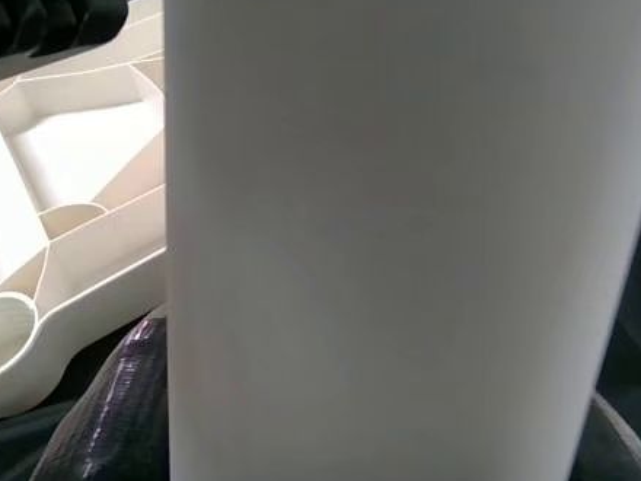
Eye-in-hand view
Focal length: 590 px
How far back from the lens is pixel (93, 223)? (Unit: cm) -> Somewhere near 28.1 centimeters.
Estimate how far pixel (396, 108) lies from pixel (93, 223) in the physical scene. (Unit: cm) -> Looks like 26.3 centimeters.
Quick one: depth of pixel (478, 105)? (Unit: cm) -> Its depth is about 4.5 centimeters.
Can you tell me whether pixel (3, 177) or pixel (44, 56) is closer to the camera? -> Pixel (44, 56) sits closer.
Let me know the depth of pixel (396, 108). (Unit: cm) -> Maybe 4.5 centimeters.
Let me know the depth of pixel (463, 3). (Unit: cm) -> I'd say 4.3 centimeters.
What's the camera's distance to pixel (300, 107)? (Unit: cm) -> 4.7 centimeters, roughly.
